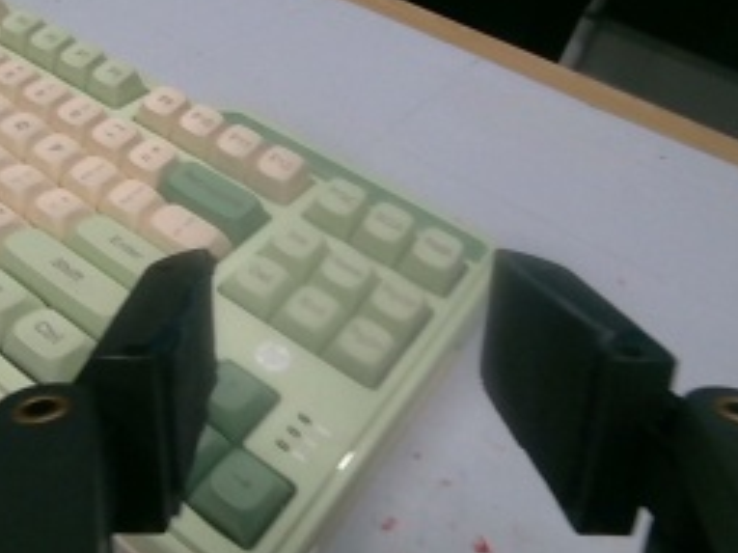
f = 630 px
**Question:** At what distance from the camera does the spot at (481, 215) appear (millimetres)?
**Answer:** It's roughly 304 millimetres from the lens.

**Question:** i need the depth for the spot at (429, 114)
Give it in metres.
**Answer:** 0.364 metres from the camera.

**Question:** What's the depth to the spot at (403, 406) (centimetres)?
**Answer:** Somewhere near 18.3 centimetres.

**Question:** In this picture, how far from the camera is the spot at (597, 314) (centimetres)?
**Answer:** The spot at (597, 314) sits about 8.3 centimetres away.

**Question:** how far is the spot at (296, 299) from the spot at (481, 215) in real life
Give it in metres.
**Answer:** I get 0.141 metres.

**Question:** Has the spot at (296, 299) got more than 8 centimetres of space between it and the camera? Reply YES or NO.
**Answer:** YES

